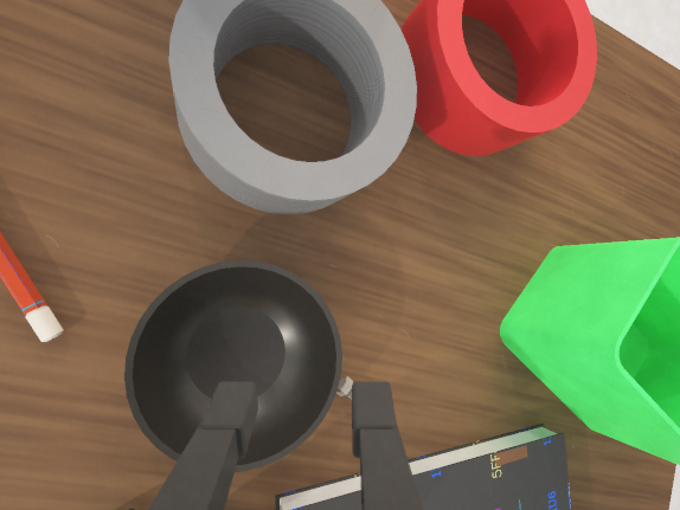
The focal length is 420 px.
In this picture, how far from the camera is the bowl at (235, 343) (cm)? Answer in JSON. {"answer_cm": 21.5}
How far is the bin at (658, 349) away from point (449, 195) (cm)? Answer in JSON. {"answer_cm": 19.6}
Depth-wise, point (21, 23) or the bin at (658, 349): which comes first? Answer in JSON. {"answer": "point (21, 23)"}
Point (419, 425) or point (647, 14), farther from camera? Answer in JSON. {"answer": "point (647, 14)"}
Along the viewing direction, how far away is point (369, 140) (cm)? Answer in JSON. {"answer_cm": 19.4}
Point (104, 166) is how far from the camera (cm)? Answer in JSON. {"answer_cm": 20.4}
